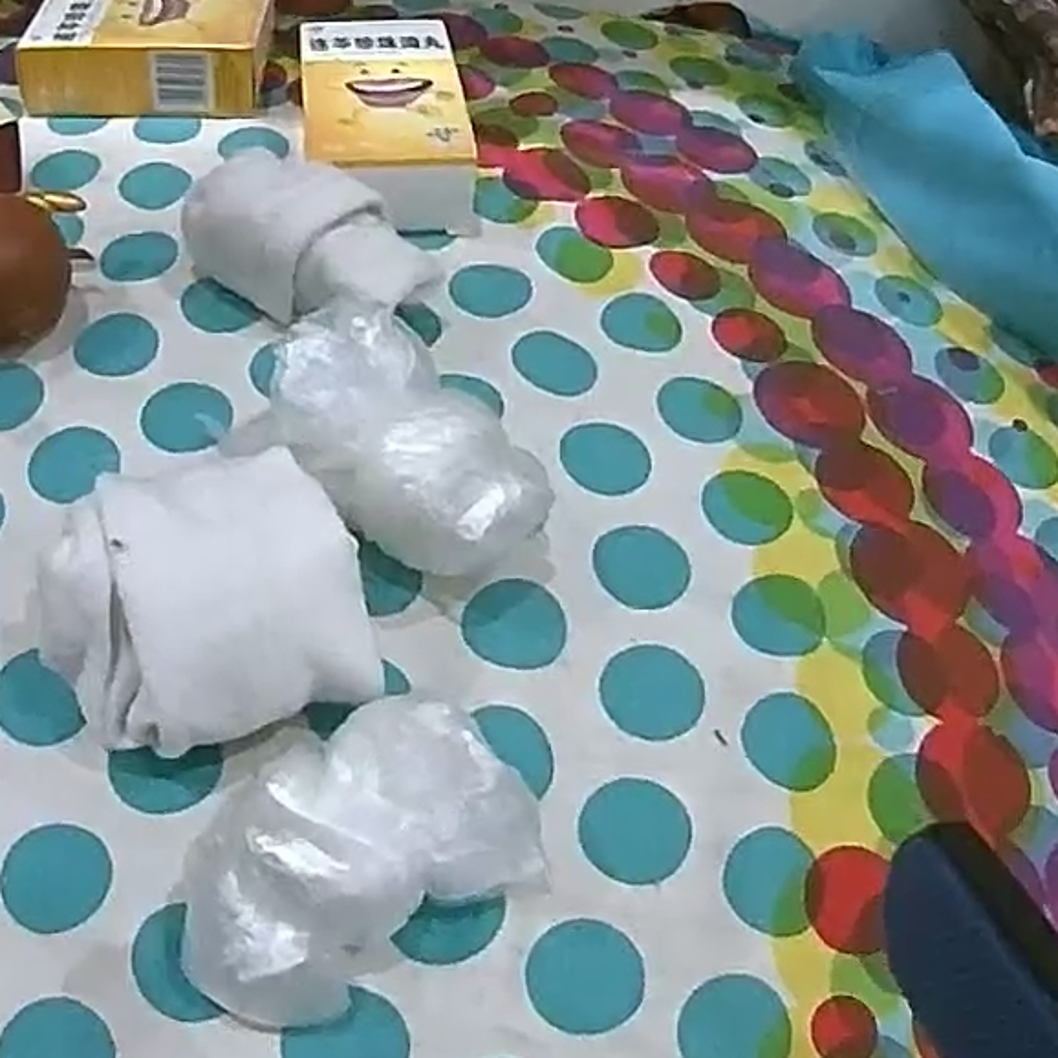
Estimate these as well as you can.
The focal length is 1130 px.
[request] Is the white towel near (205, 590) too wide for gripper fingers that max out at 2.8 cm? Return a boolean.
[reply] True
[request] To get the white towel near (205, 590) to the horizontal middle of the wrist-camera image, which way does it need to be moved sideways?
[reply] right
